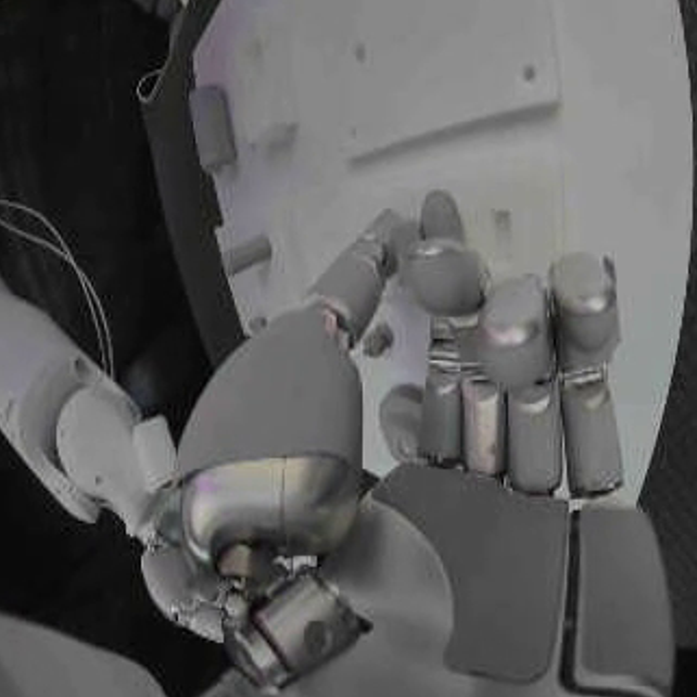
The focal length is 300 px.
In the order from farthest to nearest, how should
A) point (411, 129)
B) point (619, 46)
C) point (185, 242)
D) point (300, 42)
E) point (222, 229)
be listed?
point (185, 242)
point (222, 229)
point (300, 42)
point (411, 129)
point (619, 46)

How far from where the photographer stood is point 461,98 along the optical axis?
3.62 inches

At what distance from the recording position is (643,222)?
0.067 metres

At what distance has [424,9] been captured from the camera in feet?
0.279

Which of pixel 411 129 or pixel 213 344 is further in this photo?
pixel 213 344

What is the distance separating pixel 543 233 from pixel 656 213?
0.047m

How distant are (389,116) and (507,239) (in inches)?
2.79

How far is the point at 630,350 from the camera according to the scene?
0.289 ft

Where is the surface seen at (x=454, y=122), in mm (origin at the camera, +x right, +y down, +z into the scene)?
(41, -73, 98)

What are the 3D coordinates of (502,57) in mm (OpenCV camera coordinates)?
(53, -84, 74)

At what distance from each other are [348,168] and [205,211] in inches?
10.45

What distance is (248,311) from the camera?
0.980ft

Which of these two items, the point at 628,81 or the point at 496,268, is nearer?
the point at 628,81

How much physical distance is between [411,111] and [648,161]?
0.099 meters

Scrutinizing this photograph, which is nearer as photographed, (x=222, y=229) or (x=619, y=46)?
(x=619, y=46)

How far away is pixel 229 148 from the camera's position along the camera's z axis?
0.742ft

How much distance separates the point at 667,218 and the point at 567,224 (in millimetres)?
41

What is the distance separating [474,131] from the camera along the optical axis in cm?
10.1

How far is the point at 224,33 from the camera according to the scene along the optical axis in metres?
0.194

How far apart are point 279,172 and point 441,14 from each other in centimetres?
14.8

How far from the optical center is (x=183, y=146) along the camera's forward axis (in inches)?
13.31

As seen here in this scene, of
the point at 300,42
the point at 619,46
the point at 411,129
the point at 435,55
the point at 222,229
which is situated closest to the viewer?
the point at 619,46

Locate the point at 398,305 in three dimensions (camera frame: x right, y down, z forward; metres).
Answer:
(0.029, -0.020, 0.168)
